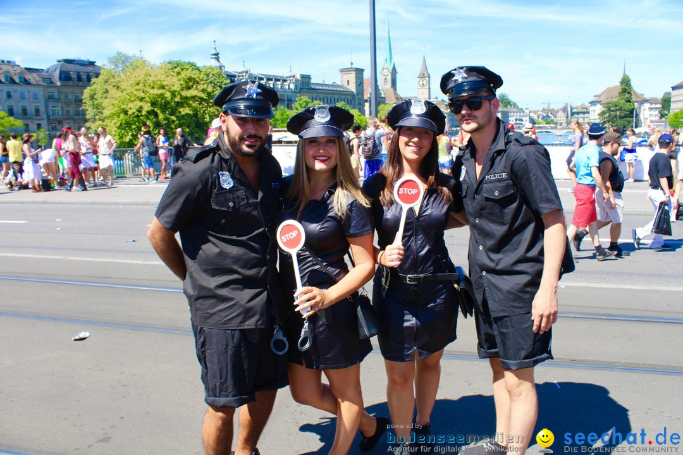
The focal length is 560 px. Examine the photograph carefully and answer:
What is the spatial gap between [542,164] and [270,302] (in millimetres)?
1459

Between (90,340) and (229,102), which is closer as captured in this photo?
(229,102)

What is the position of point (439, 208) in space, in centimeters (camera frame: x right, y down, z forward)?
(52, -10, 301)

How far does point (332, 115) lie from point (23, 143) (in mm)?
17793

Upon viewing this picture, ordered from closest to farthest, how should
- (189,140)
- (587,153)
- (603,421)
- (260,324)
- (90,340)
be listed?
1. (260,324)
2. (603,421)
3. (90,340)
4. (587,153)
5. (189,140)

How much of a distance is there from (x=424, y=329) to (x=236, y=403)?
1011mm

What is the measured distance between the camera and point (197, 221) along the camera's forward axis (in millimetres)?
2736

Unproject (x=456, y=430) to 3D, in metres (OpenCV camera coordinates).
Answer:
(0.68, 1.21, 3.36)

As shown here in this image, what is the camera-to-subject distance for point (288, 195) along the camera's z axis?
115 inches

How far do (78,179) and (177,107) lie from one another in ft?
138

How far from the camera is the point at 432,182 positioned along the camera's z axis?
3.06 m

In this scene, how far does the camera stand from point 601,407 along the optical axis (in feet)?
11.6

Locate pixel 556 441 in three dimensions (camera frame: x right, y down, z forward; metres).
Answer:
(1.22, 1.22, 3.22)

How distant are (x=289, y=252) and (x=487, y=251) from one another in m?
0.99

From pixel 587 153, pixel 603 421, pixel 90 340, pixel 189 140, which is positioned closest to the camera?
pixel 603 421

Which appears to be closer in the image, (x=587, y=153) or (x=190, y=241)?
(x=190, y=241)

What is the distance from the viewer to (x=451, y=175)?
321 cm

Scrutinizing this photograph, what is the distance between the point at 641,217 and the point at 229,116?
1024 cm

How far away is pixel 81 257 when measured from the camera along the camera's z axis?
8.01m

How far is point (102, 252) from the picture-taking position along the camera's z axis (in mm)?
8383

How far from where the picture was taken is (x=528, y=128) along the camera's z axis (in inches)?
571

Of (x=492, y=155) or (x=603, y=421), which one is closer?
(x=492, y=155)

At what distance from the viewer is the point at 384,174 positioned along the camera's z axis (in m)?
3.13
